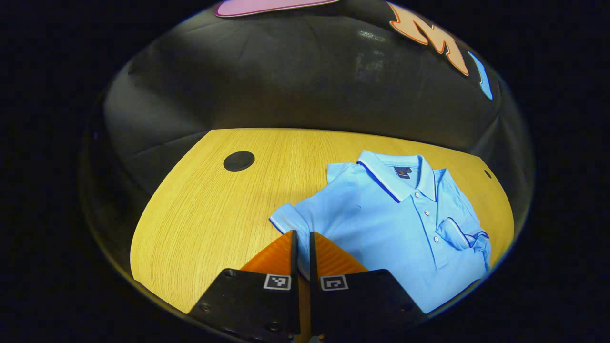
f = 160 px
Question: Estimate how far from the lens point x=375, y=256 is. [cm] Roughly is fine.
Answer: Depth: 12 cm.

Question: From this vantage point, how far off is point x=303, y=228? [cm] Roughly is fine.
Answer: It's about 14 cm away.

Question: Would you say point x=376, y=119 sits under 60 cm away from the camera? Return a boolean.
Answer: True

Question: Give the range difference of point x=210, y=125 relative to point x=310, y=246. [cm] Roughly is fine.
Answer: Point x=210, y=125 sits 18 cm further back.

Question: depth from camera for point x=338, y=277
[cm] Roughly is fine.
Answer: Close to 6 cm.

